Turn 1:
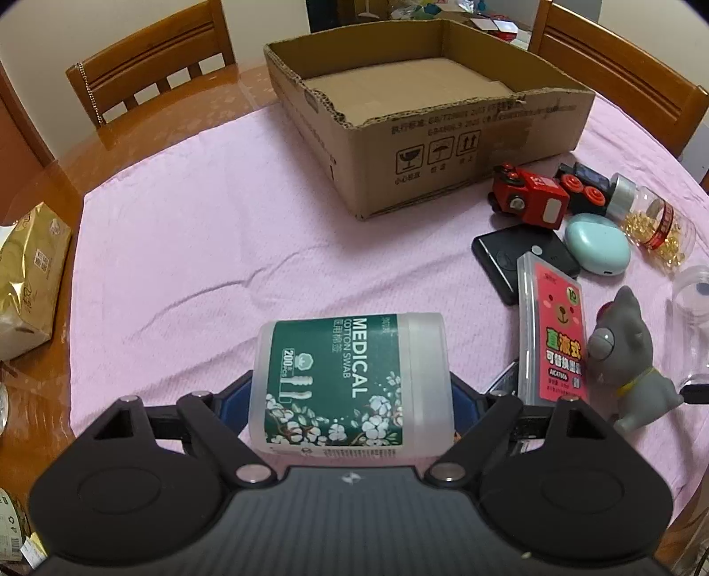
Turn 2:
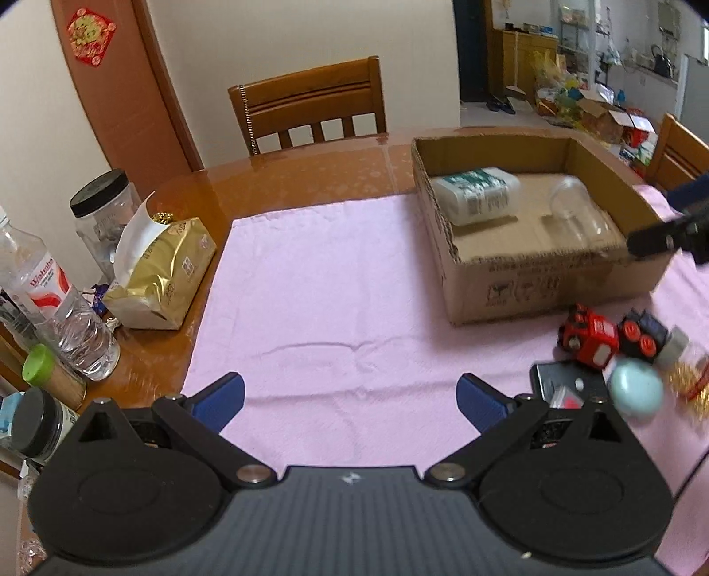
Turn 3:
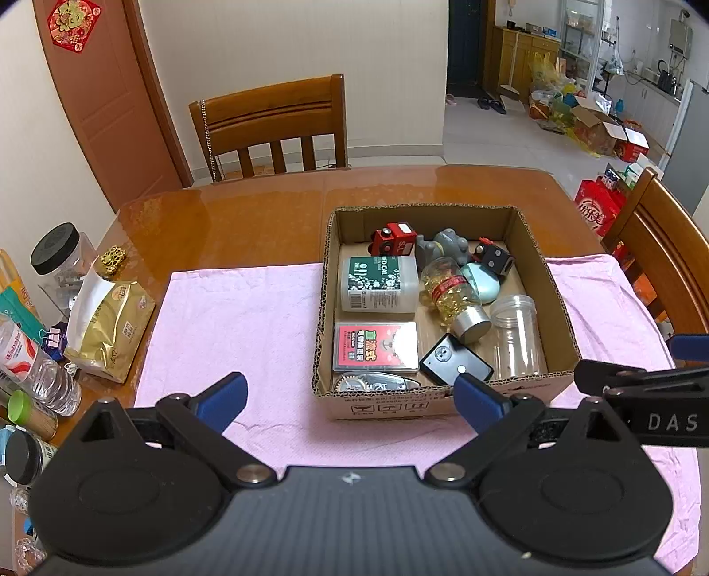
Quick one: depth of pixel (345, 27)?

1.384 m.

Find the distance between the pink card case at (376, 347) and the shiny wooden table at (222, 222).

0.363 m.

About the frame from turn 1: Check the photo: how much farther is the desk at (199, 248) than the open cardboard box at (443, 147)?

0.031 m.

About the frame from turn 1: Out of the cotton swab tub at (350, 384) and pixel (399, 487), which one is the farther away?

The cotton swab tub at (350, 384).

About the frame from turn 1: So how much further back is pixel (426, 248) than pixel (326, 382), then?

0.081 m.

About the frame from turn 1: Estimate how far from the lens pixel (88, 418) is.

0.161 m.

